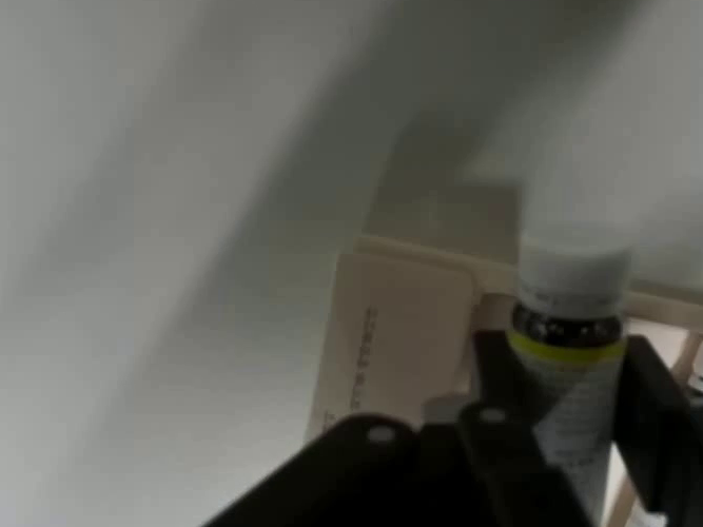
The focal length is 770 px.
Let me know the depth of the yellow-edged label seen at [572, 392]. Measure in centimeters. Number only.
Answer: 14.8
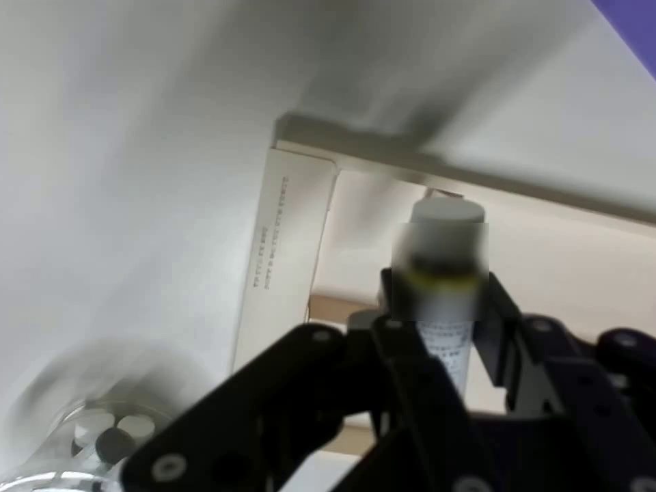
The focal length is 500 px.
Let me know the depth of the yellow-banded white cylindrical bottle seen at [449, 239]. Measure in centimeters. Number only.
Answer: 14.9
